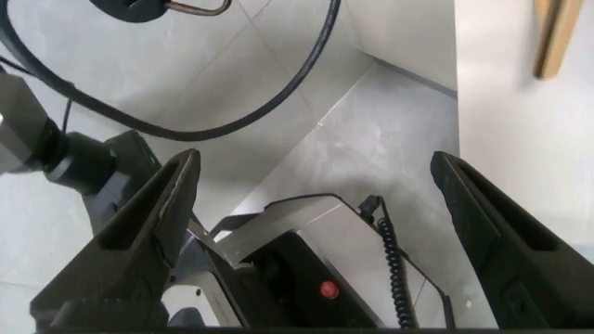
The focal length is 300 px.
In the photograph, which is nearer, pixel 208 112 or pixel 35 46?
pixel 35 46

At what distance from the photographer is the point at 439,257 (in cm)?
66.1

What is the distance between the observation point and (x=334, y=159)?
90.7cm

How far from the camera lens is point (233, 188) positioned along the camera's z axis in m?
0.967

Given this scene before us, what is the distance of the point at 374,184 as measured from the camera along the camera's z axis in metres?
0.807

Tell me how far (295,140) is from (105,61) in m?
0.561

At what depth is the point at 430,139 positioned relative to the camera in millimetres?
758

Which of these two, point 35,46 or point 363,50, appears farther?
point 363,50

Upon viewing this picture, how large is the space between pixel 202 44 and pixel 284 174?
0.480m

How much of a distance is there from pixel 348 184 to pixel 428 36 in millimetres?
419

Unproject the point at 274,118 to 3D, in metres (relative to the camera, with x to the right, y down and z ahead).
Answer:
(-0.063, -0.140, 0.885)

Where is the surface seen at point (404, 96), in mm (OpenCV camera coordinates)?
(299, -194, 838)

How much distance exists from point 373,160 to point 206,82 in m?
0.474

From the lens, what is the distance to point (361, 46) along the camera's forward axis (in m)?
0.841

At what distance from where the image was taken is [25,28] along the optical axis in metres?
0.494

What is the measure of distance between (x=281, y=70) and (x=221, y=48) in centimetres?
17.7

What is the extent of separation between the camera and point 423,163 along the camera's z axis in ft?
2.456

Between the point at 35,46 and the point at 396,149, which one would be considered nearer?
the point at 35,46

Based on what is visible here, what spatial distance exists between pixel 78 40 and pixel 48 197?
33.2 centimetres

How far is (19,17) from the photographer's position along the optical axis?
0.484 m

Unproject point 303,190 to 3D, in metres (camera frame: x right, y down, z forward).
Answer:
(0.022, 0.075, 0.938)
